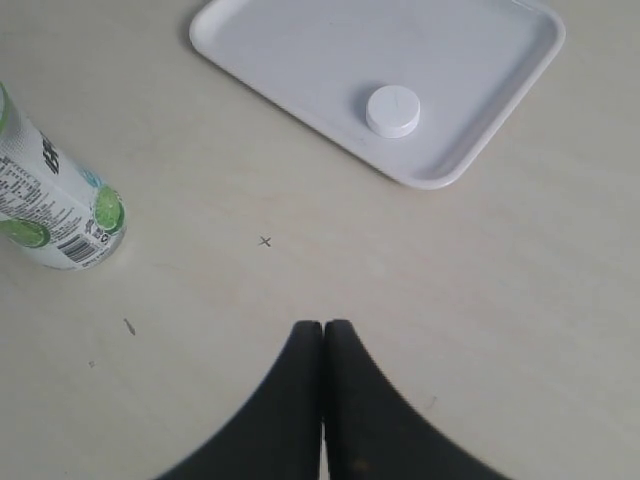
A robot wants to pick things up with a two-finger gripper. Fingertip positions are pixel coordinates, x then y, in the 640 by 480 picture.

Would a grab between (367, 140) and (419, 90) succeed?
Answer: Yes

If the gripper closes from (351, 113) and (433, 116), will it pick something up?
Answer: Yes

